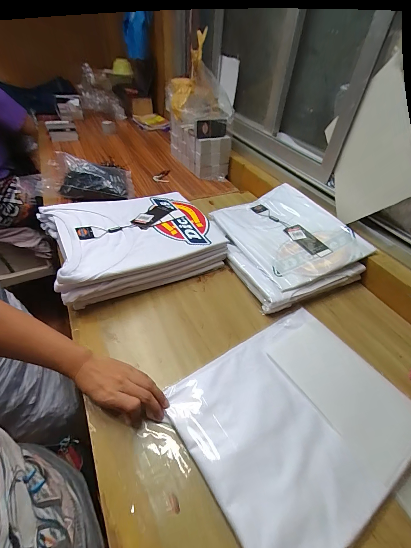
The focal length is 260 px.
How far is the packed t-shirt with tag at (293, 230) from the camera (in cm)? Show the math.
Endpoints: (211, 213), (375, 251)
Real span ≈ 41.7 cm
Span in pixels = sqrt((375 - 211)^2 + (251 - 213)^2) = 168 px
Depth = focal length * real span / span in pixels = 260 * 41.7 / 168 = 64.5 cm
